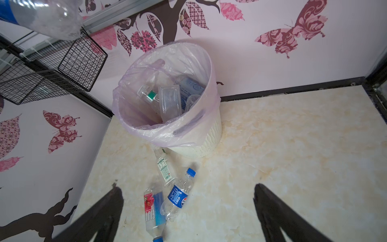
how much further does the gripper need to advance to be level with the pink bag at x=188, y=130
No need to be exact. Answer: 18 cm
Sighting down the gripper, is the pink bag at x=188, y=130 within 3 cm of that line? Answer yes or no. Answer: no
